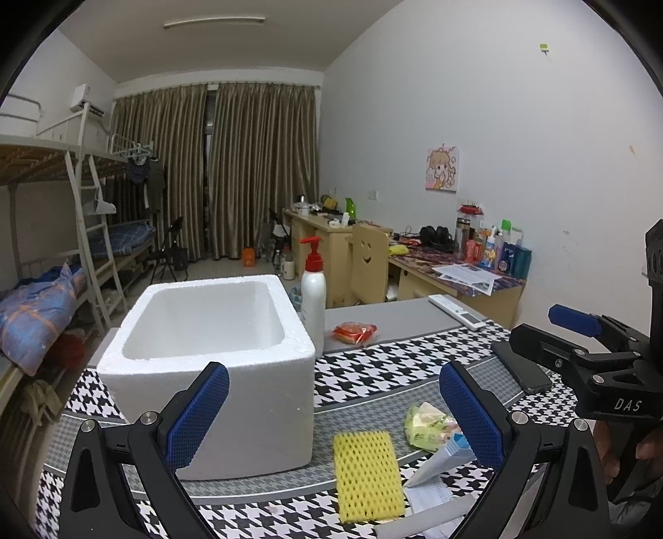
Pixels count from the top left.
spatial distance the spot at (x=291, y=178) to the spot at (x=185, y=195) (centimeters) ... 135
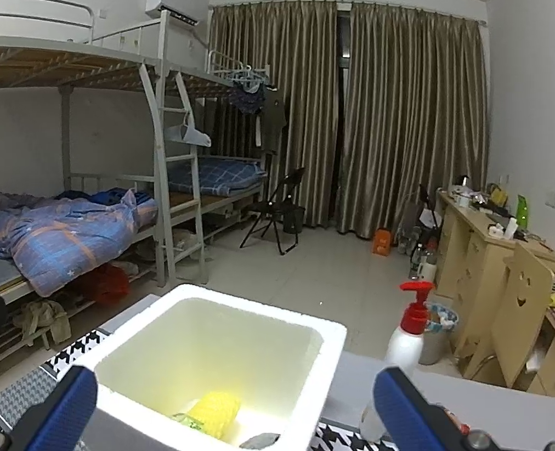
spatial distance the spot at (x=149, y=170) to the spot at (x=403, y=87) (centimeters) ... 241
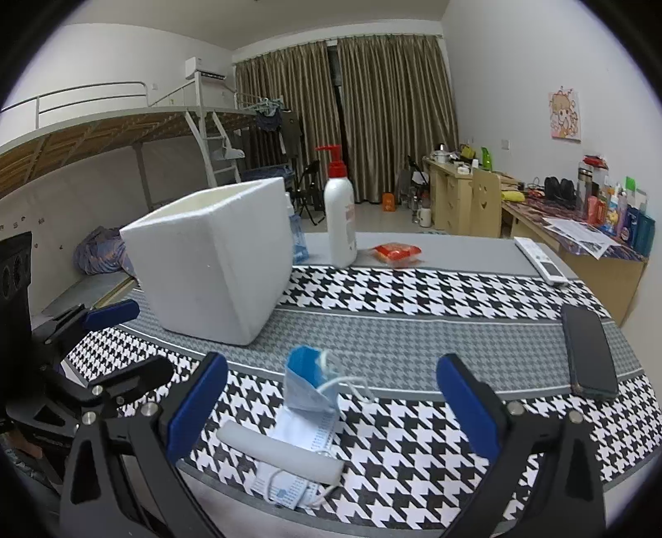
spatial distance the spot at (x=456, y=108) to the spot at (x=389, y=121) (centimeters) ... 86
